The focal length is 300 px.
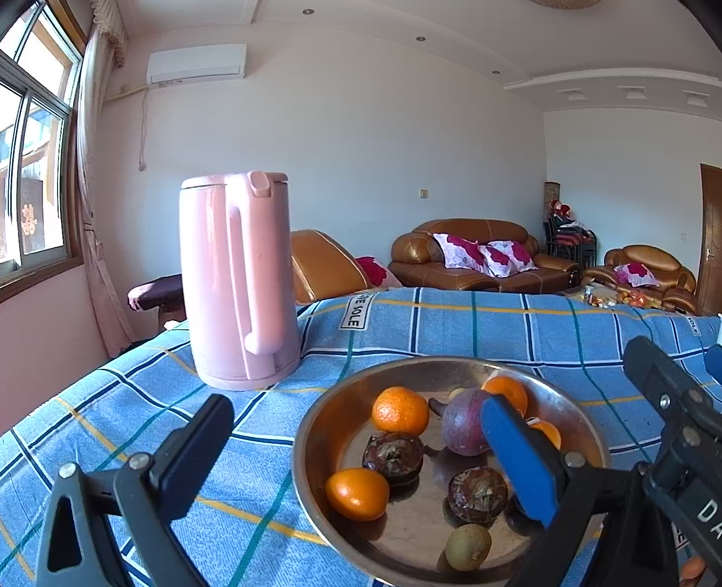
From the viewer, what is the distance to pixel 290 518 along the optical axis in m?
0.149

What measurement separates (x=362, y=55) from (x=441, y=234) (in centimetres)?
194.7

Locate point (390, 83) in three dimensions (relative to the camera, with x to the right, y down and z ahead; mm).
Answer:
(292, -2084, 2410)

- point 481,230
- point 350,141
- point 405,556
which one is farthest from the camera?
point 481,230

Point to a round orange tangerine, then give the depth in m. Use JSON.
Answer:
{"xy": [400, 410], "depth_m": 0.210}

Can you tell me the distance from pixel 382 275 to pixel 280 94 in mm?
1747

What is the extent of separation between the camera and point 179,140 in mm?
1770

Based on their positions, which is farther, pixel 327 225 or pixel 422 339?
pixel 327 225

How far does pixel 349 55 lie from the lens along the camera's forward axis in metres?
2.164

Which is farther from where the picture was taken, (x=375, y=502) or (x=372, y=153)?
(x=372, y=153)

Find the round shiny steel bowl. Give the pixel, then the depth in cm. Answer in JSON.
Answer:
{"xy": [311, 447], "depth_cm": 18.3}

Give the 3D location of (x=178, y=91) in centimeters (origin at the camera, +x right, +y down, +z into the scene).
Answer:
(-142.8, -163.5, 163.3)

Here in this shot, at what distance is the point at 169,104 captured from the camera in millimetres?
1633

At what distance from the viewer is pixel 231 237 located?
25.2cm

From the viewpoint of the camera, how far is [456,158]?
2.940 metres

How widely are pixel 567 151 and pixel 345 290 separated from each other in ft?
14.445

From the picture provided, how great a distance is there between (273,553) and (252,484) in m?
0.061

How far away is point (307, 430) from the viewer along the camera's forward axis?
0.191 meters

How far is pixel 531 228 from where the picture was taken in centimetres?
370.2
